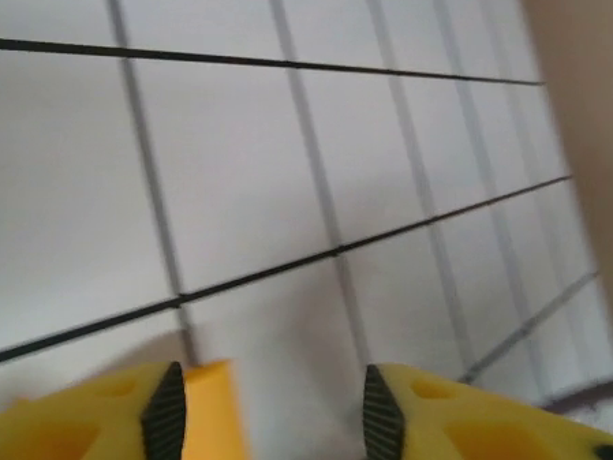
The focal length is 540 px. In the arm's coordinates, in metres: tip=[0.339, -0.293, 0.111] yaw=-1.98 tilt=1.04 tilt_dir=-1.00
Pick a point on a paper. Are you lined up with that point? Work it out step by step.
Paper: pixel (208, 440)
Where the gripper would land if it went straight down: (37, 380)
Error right in the image ≈ 0.061 m
Error up in the image ≈ -0.020 m
Image right, in the arm's axes = (cos(yaw), sin(yaw)) = (cos(-1.98), sin(-1.98)) = (-0.398, -0.917)
Image up, in the arm's axes = (-sin(yaw), cos(yaw)) = (0.917, -0.398)
Move = error right · image right + error up · image up = 0.061 · (-0.398, -0.917) + (-0.020) · (0.917, -0.398) = (-0.043, -0.048) m
Goal = tip + move = (0.339, -0.293) + (-0.043, -0.048) = (0.296, -0.341) m
Length of the move = √((-0.043)² + (-0.048)²) = 0.064 m
Lined up (within 0.02 m)? 0.064 ≥ 0.02, so no
